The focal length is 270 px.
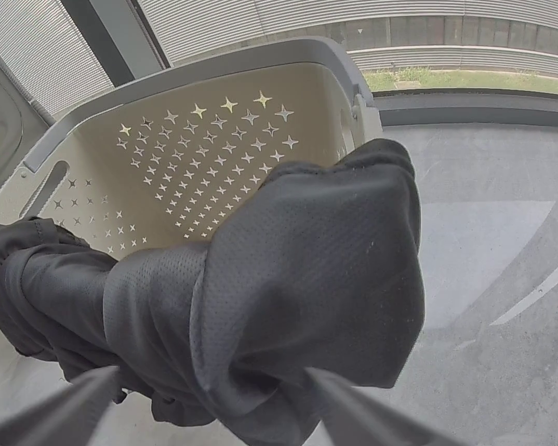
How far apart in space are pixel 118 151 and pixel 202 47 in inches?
15.58

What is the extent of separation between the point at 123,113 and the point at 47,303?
0.879ft

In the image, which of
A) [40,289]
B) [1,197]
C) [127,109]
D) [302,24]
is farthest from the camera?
[302,24]

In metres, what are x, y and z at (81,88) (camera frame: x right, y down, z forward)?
(-0.531, -0.396, 0.575)

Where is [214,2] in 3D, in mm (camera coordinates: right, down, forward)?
(-112, -488, 485)

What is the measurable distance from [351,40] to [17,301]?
0.723 m

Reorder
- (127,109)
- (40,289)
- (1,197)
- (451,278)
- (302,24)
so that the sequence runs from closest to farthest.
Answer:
(40,289) → (1,197) → (127,109) → (451,278) → (302,24)

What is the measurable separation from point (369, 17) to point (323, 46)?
17.46 inches

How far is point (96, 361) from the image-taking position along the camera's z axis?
17.4cm

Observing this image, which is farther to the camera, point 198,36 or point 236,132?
point 198,36

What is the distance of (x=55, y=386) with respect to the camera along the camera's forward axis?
0.376m

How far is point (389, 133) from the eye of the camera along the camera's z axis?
66.4 centimetres

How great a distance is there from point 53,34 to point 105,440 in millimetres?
936

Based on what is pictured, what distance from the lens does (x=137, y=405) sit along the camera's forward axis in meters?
0.355

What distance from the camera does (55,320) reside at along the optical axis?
141 mm

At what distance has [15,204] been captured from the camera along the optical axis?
221mm

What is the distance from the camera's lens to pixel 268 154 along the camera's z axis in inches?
13.07

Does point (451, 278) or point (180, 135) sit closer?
point (180, 135)

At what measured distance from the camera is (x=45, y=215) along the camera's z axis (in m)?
0.262

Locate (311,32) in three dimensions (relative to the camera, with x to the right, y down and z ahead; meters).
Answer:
(0.092, -0.416, 0.536)

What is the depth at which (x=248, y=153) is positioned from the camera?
338 millimetres

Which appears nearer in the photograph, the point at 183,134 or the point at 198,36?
the point at 183,134

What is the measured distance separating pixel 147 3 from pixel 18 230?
61.0 cm
